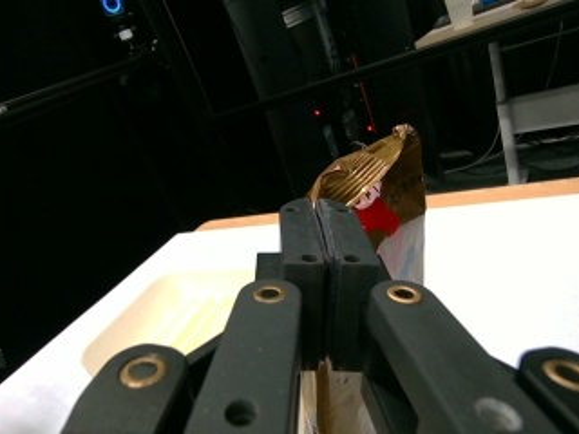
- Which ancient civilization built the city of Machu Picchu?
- The Inca
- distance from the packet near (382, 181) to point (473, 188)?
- 72.2 inches
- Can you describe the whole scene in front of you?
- My dark gripper is in the foreground over a white table, with its fingers close together in front of a shiny gold-brown packet. A pale cream tray lies on the table to the left. The background is mostly dark, with a few small red lights, a blue glowing ring and part of another desk.
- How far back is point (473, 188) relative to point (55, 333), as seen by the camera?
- 23.8 inches
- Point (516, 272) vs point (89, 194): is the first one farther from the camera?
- No
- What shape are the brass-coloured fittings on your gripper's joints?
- Round, like rings
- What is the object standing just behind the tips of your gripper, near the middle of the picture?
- It is a crinkled packet with a gold-brown top and some red and white on it.
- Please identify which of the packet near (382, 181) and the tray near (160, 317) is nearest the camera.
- The packet
